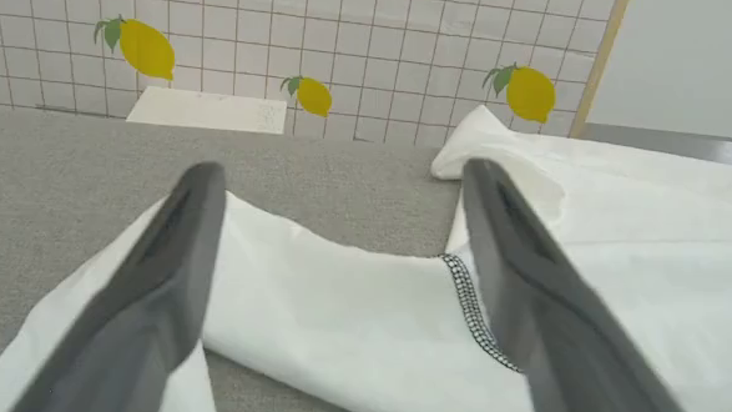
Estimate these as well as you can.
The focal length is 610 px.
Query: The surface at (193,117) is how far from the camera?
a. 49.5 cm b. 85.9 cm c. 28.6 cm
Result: b
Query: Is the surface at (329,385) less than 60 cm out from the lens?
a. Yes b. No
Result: a
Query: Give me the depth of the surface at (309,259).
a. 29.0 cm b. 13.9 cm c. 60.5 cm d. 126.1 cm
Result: a
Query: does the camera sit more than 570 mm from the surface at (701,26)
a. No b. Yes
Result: b
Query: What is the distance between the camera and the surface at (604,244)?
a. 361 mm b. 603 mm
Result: a
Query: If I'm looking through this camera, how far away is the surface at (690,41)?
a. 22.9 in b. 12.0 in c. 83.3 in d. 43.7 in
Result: d
